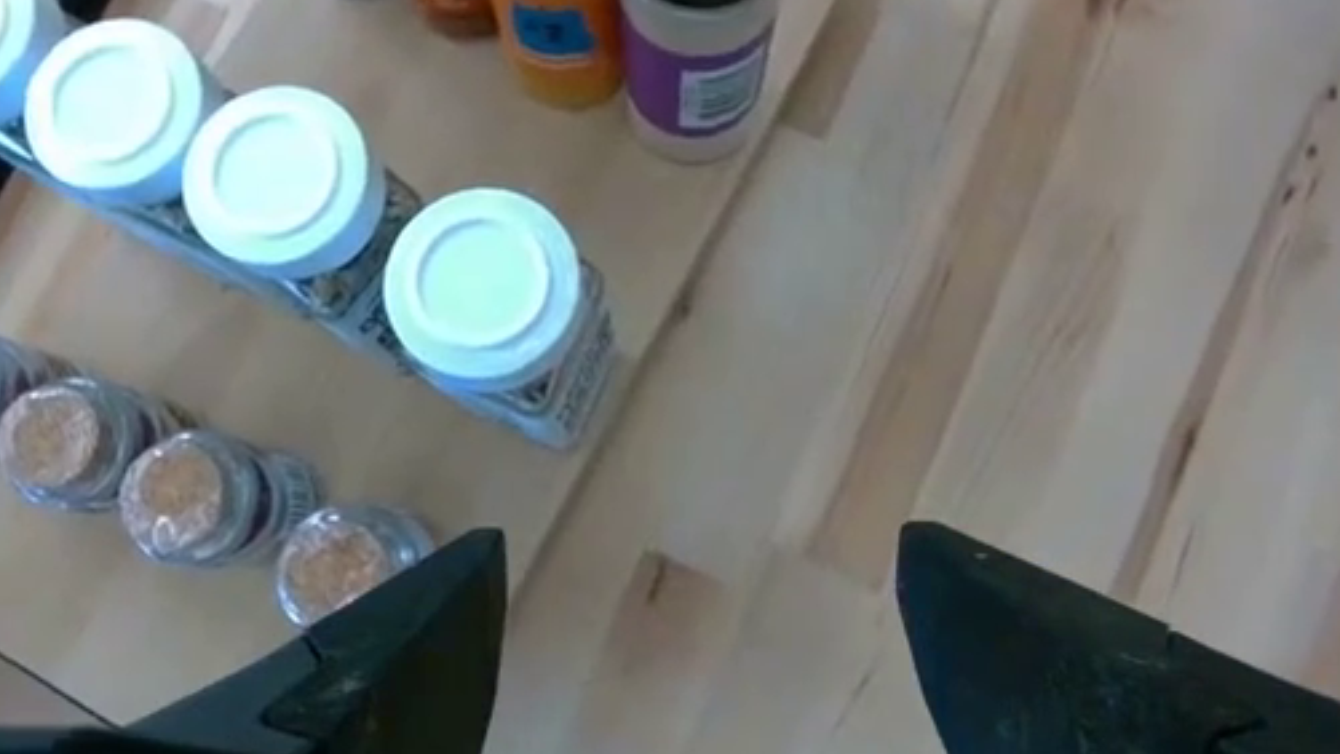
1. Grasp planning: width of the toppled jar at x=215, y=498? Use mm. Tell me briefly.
My estimate is 37 mm.
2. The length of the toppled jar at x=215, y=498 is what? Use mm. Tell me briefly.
That's around 63 mm.
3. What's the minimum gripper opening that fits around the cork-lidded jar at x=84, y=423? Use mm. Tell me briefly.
The cork-lidded jar at x=84, y=423: about 40 mm.
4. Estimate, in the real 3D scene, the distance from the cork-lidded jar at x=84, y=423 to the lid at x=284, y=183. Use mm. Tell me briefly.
103 mm
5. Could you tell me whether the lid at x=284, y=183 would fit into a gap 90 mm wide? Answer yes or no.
yes
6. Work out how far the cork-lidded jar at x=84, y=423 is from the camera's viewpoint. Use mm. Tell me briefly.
It's 246 mm away.
